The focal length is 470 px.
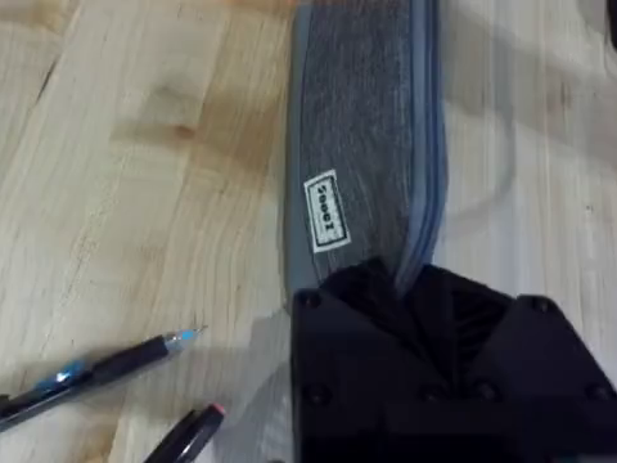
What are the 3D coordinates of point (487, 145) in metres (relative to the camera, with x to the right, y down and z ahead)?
(0.118, -0.056, 0.318)

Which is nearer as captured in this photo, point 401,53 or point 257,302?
point 401,53

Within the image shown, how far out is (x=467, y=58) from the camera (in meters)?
0.341

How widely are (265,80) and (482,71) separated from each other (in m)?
0.157

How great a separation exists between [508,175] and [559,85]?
9.4 cm

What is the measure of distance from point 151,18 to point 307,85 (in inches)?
5.18

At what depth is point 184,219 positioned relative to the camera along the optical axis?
10.06 inches

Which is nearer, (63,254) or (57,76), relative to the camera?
(63,254)

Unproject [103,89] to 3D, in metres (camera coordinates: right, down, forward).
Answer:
(-0.121, -0.084, 0.271)

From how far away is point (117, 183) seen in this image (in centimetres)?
25.4

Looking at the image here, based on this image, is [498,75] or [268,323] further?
[498,75]

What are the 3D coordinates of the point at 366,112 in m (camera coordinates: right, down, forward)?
(0.025, -0.052, 0.206)

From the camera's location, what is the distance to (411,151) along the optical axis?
191 mm

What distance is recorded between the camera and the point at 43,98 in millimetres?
261

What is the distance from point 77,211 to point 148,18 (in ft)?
0.448

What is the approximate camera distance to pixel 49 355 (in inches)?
8.58

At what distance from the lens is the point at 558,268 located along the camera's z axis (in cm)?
29.7

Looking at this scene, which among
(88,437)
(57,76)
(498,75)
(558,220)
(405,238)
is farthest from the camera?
(498,75)

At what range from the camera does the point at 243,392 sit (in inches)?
9.13

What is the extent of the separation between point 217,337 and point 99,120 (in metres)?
0.142

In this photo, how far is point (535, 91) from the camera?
0.344 m

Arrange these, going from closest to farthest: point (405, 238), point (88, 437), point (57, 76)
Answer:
1. point (405, 238)
2. point (88, 437)
3. point (57, 76)

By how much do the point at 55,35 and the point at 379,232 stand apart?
9.15 inches
